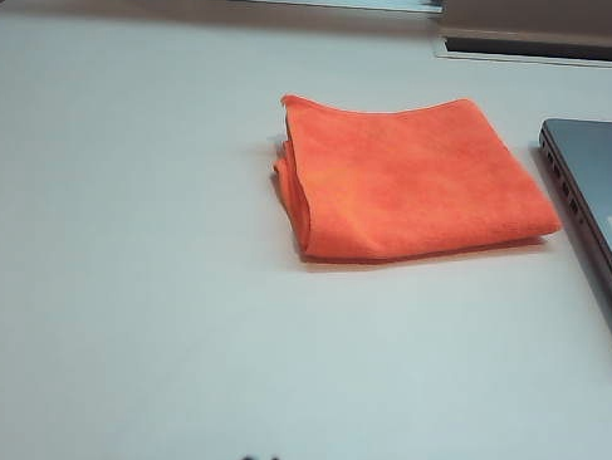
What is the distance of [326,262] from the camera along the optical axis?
12.80 inches

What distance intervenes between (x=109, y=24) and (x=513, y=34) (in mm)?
457

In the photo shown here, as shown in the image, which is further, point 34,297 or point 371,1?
point 371,1

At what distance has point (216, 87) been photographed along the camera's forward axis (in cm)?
51.9

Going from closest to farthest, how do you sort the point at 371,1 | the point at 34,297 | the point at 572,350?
the point at 572,350 → the point at 34,297 → the point at 371,1

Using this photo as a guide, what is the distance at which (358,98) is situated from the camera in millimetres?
511

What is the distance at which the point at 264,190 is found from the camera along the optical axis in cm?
38.4

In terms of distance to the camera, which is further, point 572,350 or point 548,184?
point 548,184

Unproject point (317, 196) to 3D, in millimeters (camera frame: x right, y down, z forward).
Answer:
(7, -20, 335)

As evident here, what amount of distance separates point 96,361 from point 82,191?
0.492ft

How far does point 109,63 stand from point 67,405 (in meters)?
0.397

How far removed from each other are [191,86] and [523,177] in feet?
0.992

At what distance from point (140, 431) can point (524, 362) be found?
17.7 centimetres

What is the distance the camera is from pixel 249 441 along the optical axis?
0.231 meters

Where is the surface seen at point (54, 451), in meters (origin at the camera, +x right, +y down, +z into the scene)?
(-0.100, 0.088, 0.226)

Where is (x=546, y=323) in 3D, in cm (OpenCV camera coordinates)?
(12.3, 4.8, 28.9)

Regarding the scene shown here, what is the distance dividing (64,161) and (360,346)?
0.848ft

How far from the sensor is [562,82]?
0.554 m

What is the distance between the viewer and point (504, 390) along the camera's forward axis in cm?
25.5

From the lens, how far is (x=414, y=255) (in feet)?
1.075

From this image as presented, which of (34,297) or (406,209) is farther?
(406,209)

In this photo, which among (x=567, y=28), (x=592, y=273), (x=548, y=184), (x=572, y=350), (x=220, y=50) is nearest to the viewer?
(x=572, y=350)

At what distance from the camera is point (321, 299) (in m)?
0.299
